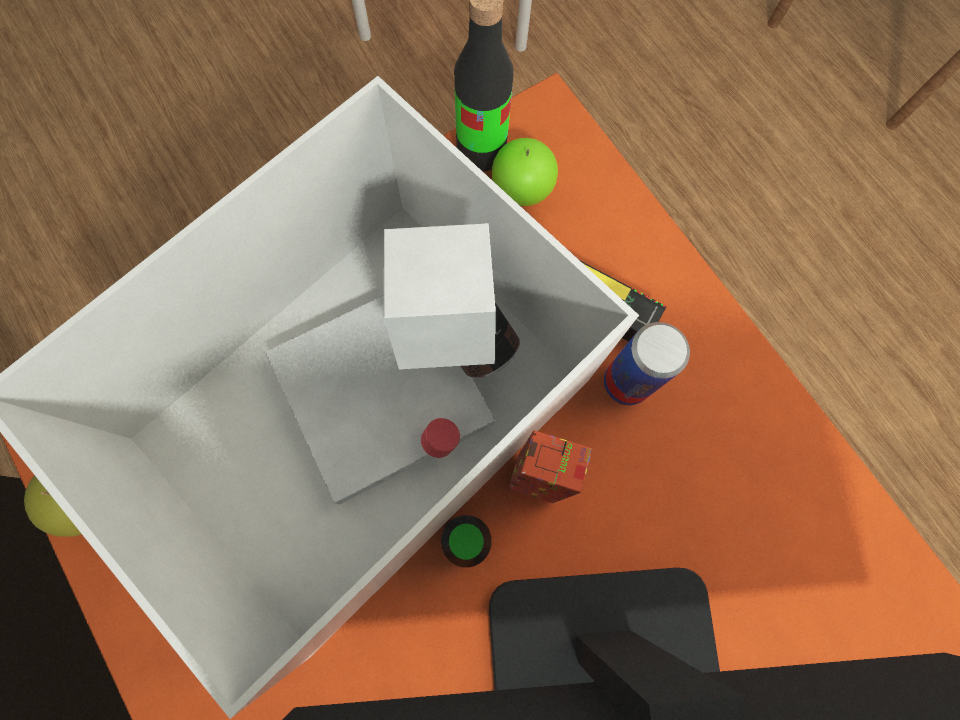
the cylinder seen at column 440, row 438 camera distance	0.636 metres
proximity winner the can seen at column 647, row 363 vs the box seen at column 368, row 400	the can
sensor-to-bottle seen at column 466, row 541 distance	0.563 metres
the spot at column 924, row 263 distance from lens	1.452 metres
the spot at column 385, row 443 range from camera	0.662 metres
